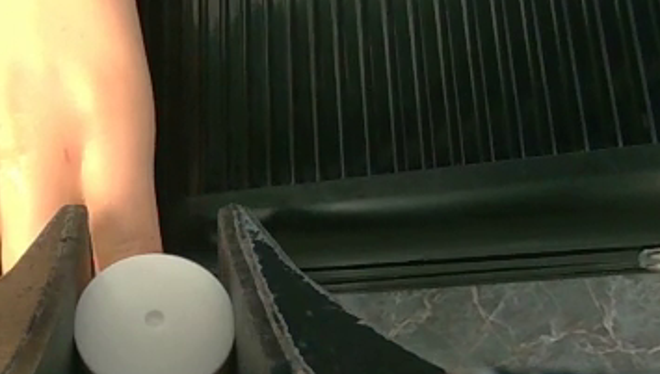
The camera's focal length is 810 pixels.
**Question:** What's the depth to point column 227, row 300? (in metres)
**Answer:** Point column 227, row 300 sits about 0.113 metres away.

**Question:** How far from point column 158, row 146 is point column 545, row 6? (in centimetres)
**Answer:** That's roughly 8.1 centimetres.

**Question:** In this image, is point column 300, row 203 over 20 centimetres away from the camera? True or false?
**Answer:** False

